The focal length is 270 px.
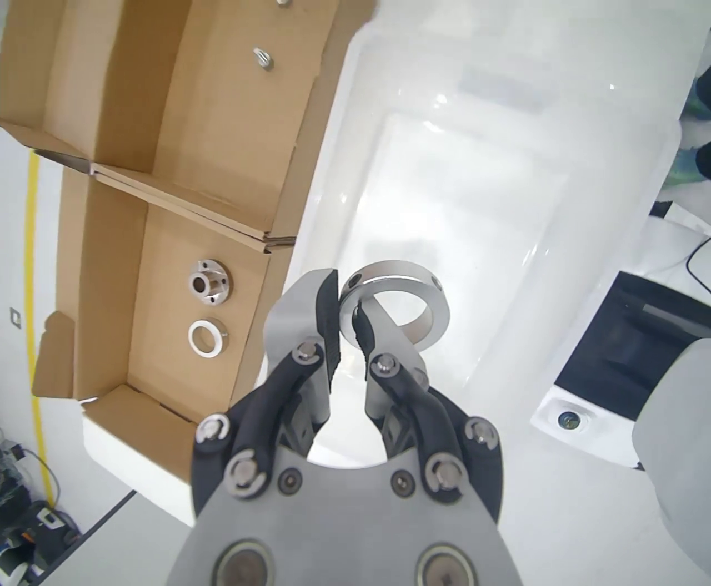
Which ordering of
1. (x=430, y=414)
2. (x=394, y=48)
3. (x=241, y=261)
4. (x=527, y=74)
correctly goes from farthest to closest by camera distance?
(x=241, y=261) → (x=394, y=48) → (x=527, y=74) → (x=430, y=414)

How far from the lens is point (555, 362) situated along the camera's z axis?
0.25 meters

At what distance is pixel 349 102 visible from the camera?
0.822 feet

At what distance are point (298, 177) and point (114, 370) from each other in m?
0.40

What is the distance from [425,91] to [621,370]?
2.542 ft

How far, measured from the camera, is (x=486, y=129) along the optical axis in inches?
8.99

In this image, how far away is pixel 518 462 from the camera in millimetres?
908

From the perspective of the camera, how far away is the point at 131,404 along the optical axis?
0.37 metres

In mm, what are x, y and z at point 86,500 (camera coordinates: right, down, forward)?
(-2117, 1658, 1920)

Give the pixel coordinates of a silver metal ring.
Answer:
(388, 274)

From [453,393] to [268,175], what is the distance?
1.005 feet

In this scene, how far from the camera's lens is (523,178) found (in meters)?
0.23

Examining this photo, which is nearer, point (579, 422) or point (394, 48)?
point (394, 48)

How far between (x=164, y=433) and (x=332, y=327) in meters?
0.39

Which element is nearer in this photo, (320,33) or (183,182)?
(320,33)

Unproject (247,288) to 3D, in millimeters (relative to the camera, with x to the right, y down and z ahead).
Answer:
(-117, -10, 312)

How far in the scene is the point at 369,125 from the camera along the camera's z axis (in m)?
0.25

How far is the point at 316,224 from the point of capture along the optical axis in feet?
0.92
